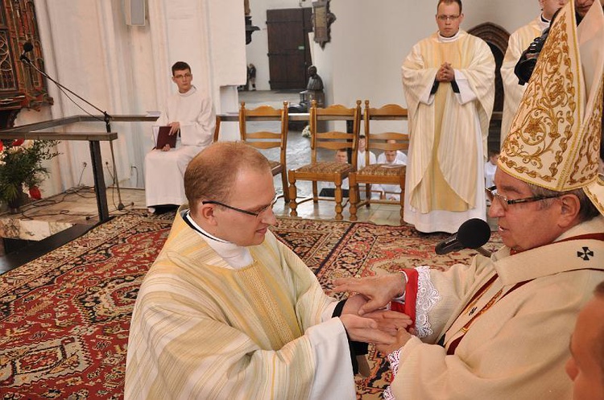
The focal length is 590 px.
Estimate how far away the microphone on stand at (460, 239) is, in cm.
203.5
